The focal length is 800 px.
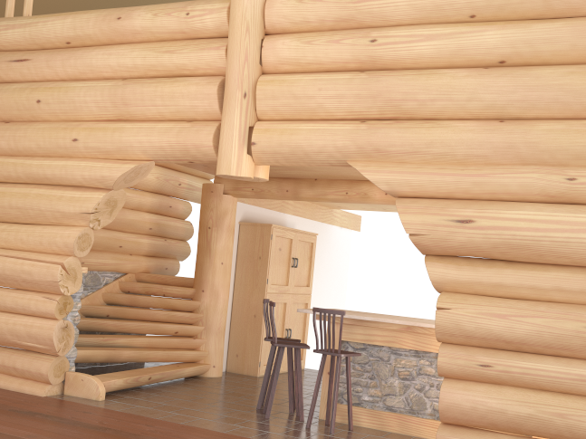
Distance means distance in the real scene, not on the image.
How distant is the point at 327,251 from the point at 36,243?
7905 millimetres

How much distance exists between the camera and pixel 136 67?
29.3 ft

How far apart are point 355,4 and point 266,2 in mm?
972

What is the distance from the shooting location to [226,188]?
12059 millimetres

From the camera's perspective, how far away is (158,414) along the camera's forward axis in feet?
28.2

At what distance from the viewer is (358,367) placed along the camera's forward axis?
9243 millimetres

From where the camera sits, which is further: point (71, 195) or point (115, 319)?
point (115, 319)

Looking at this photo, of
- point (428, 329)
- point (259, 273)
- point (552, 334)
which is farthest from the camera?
point (259, 273)

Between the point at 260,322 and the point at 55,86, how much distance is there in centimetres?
504

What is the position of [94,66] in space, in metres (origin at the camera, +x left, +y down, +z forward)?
(2.27, -1.75, 9.17)

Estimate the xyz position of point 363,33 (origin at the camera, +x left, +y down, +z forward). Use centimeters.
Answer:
(-67, -178, 785)

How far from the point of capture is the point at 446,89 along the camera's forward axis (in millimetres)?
7349

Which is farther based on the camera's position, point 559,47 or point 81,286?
point 81,286

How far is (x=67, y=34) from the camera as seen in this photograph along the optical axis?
30.7 ft

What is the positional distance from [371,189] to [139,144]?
144 inches

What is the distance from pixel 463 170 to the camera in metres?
7.26

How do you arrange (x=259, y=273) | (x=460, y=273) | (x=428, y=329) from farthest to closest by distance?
(x=259, y=273)
(x=428, y=329)
(x=460, y=273)

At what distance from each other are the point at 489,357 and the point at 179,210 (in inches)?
295

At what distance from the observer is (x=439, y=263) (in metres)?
7.32

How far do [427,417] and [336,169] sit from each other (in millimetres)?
3332

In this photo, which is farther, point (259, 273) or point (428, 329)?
point (259, 273)

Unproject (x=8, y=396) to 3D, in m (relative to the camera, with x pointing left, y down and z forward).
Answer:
(3.16, 1.97, 8.69)

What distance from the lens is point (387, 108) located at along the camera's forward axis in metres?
7.63
